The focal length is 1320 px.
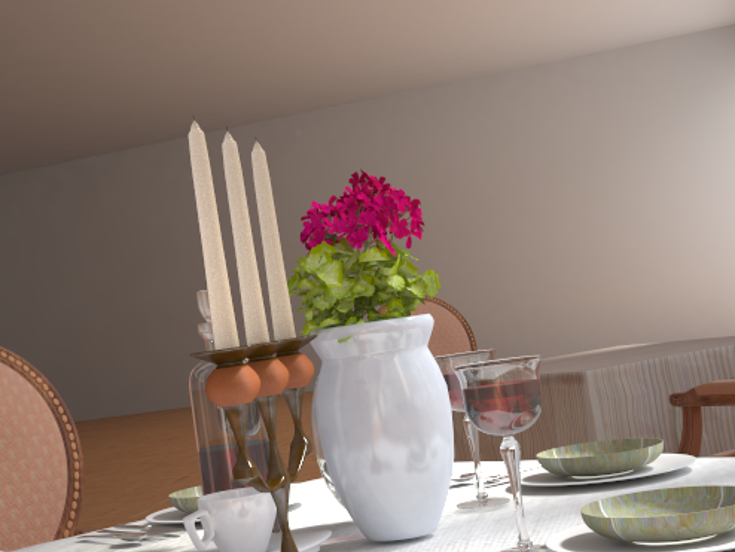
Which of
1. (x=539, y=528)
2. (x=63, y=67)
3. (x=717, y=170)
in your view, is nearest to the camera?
(x=539, y=528)

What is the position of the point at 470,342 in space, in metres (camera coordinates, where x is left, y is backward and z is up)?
(-0.34, -4.40, -0.22)

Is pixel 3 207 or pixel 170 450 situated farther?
pixel 3 207

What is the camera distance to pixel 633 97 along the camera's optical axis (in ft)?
59.4

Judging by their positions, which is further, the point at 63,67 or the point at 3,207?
the point at 3,207

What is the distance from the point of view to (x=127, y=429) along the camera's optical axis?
1584cm

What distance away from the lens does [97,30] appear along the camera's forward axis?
41.0 feet

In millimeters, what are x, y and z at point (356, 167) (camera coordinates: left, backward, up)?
(171, -18998, 1550)

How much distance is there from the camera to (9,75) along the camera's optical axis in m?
13.7

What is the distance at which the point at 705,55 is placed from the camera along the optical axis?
17.9 metres

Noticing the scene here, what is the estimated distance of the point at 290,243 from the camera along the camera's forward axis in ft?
63.1

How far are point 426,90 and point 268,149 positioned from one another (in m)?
2.44

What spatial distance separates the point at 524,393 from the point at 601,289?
1754 centimetres

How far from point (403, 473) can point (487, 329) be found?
693 inches

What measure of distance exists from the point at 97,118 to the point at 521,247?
6025mm

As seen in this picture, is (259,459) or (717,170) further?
(717,170)

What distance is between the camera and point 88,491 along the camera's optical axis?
875 cm

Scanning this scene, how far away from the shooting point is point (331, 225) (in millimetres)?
1055

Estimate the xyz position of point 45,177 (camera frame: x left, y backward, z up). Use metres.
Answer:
(5.01, -20.19, 1.54)

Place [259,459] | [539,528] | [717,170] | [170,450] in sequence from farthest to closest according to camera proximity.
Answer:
[717,170] > [170,450] > [259,459] > [539,528]

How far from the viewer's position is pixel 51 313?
66.2 ft

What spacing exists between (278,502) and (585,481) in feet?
1.41

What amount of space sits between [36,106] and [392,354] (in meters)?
15.2
